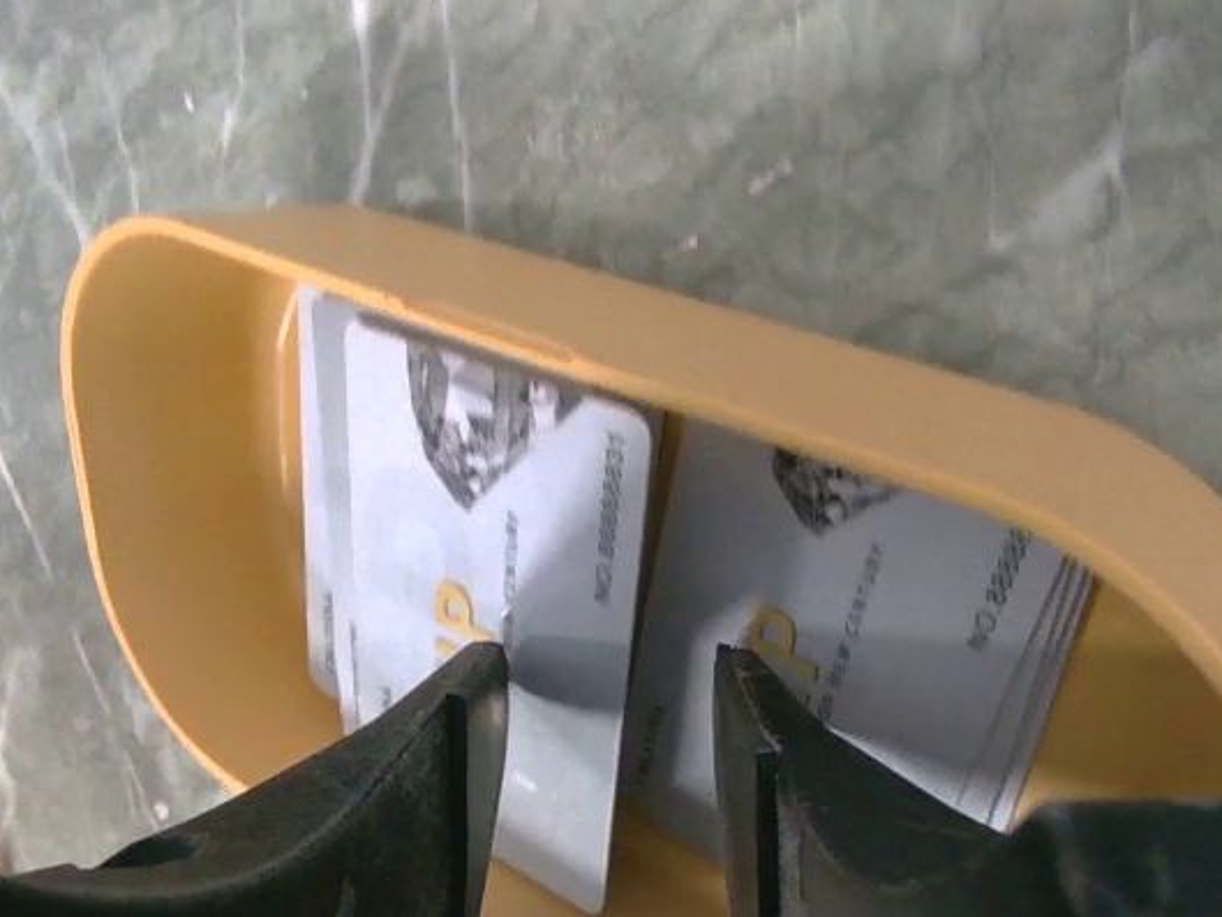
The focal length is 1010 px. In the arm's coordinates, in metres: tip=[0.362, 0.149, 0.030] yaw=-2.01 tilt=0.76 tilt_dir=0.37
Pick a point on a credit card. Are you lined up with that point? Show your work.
Credit card: at (497, 460)
Going straight down, the gripper lands at: (610, 668)
Error right in the picture: about -0.013 m
Error up in the picture: about 0.032 m
Picture right, in the arm's axes = (cos(yaw), sin(yaw)) = (cos(-2.01), sin(-2.01)) = (-0.425, -0.905)
Picture up, in the arm's axes = (-sin(yaw), cos(yaw)) = (0.905, -0.425)
Move = error right * picture right + error up * picture up = -0.013 * (-0.425, -0.905) + 0.032 * (0.905, -0.425) = (0.034, -0.002) m
Target = tip + move = (0.362, 0.149) + (0.034, -0.002) = (0.396, 0.147) m
Distance to move = sqrt(0.034^2 + (-0.002)^2) = 0.034 m
Lined up (within 0.02 m)? 0.034 >= 0.02, so no
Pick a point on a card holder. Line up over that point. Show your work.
Card holder: at (1183, 707)
Going straight down, the gripper lands at: (610, 668)
Error right in the picture: about 0.073 m
Error up in the picture: about 0.009 m, after correcting for the viewing angle (in raw pixels, the point is below the landing spot)
Picture right, in the arm's axes = (cos(yaw), sin(yaw)) = (cos(-2.01), sin(-2.01)) = (-0.425, -0.905)
Picture up, in the arm's axes = (-sin(yaw), cos(yaw)) = (0.905, -0.425)
Move = error right * picture right + error up * picture up = 0.073 * (-0.425, -0.905) + 0.009 * (0.905, -0.425) = (-0.023, -0.070) m
Target = tip + move = (0.362, 0.149) + (-0.023, -0.070) = (0.339, 0.079) m
Distance to move = sqrt((-0.023)^2 + (-0.070)^2) = 0.074 m
Lined up before moving (within 0.02 m)? 0.074 >= 0.02, so no
